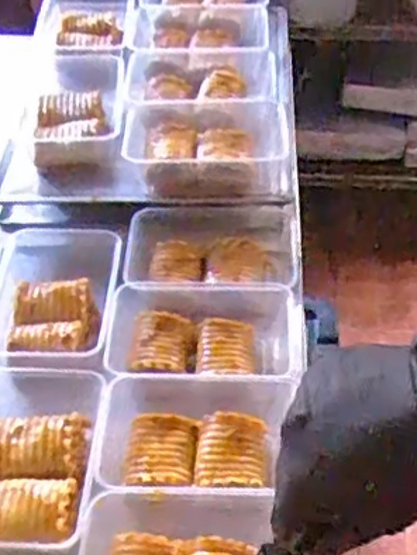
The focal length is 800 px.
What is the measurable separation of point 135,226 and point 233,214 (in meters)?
0.11

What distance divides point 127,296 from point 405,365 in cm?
46.3

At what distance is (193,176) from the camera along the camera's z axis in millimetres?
853

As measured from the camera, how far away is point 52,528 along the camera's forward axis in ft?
2.02

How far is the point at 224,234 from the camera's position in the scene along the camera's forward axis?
0.88m

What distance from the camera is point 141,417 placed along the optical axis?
0.69 m

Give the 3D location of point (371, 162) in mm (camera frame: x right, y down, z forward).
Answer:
(411, -286, 2033)

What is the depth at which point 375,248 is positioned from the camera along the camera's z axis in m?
2.10

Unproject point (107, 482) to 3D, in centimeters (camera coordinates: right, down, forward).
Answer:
(-8.0, 16.3, 62.8)

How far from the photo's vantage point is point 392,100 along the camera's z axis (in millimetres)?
2028

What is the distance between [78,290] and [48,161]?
0.19 metres

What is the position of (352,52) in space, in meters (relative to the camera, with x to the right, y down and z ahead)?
(0.337, -0.519, 1.898)

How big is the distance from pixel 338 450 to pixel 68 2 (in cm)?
91.2

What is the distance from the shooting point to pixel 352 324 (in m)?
2.21

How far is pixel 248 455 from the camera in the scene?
662 mm

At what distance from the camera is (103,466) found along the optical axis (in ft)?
2.13

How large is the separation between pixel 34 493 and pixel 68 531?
4.6 cm

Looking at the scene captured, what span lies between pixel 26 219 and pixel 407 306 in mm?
1505
